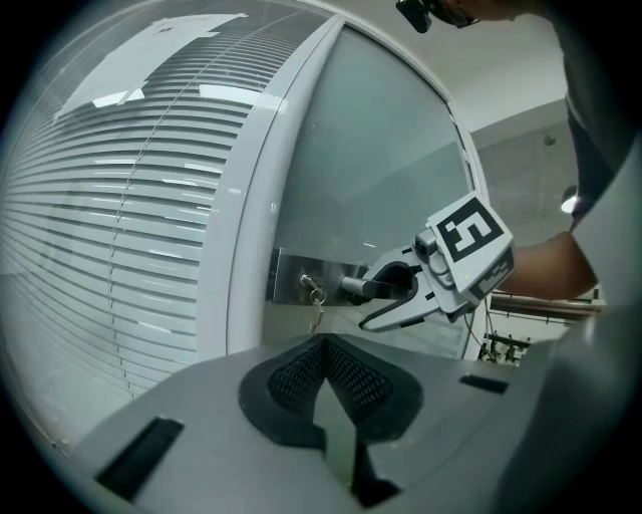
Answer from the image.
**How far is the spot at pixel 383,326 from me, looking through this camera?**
168 mm

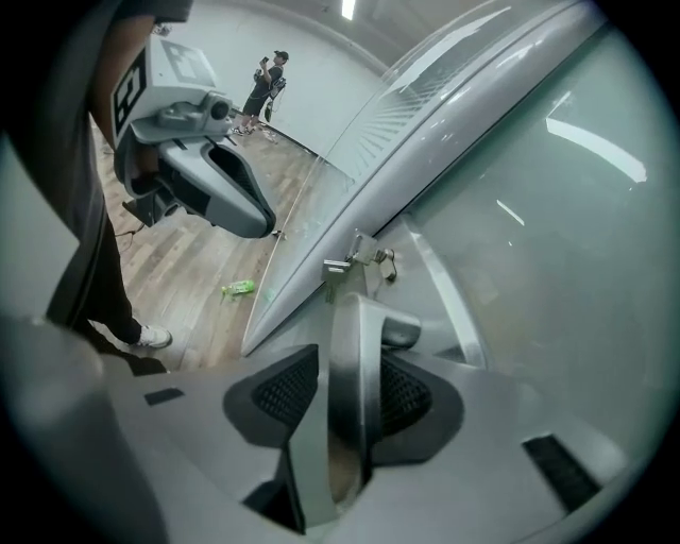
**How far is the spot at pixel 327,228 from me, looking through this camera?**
237 mm

